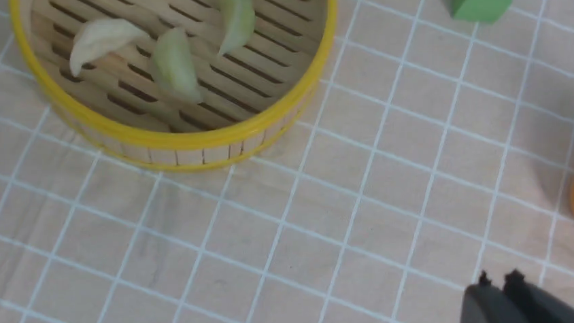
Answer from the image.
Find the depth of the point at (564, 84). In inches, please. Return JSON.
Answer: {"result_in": 20.2}
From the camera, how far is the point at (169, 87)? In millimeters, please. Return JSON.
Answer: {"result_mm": 433}
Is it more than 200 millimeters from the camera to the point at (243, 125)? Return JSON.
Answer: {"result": true}
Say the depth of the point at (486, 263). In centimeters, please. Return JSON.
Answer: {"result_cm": 46.3}
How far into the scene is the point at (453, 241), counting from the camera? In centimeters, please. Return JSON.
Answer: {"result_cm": 46.6}
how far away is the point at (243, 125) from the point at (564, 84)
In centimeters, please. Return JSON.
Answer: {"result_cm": 27.5}
